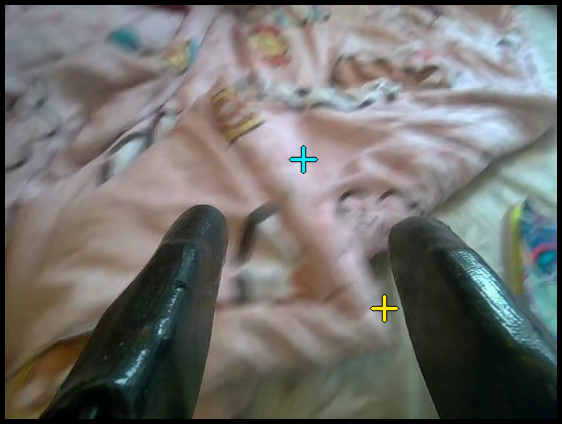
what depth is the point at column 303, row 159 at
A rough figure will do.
13 in.

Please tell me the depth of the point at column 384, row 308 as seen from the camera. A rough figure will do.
11 in.

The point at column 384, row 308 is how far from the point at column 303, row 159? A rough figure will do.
6 in.

